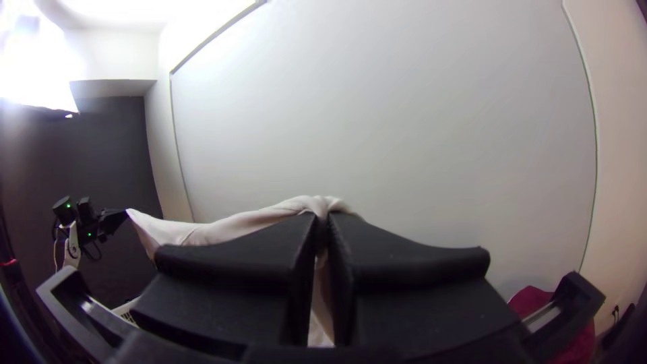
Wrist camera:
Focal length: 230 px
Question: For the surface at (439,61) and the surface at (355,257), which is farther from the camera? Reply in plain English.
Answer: Farther: the surface at (439,61)

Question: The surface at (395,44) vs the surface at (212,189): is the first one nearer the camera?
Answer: Yes

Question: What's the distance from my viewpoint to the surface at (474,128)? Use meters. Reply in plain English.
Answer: The camera is 0.529 m from the surface at (474,128).

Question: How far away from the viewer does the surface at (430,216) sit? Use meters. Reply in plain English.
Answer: Estimated at 0.611 m.

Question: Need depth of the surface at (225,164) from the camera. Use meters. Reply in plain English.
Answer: That's 0.968 m.

